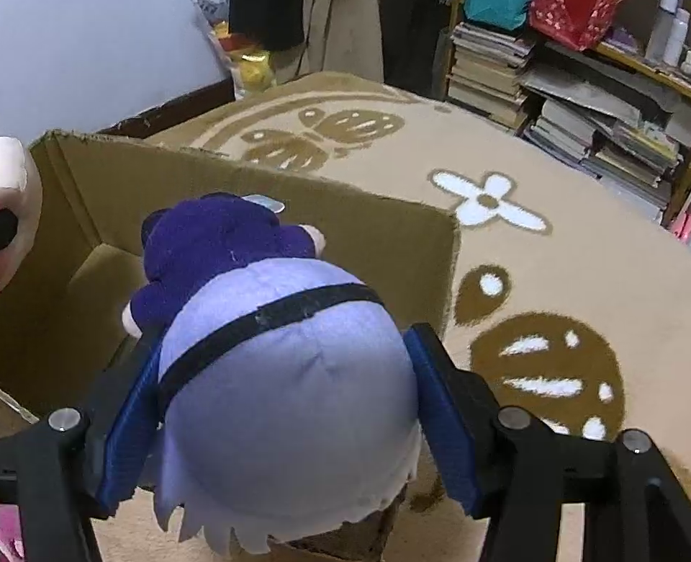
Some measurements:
In terms of distance from the camera, does the beige patterned rug at (615,287) exceed the purple plush doll at (284,380)? True or false? True
nearer the camera? point (648,331) or point (648,101) Point (648,331)
Work out how far the beige patterned rug at (615,287) is from the purple plush doll at (284,380). Say it as you would aloud. Three hundred thirty millimetres
farther from camera: point (76,165) or point (538,282)? Point (538,282)
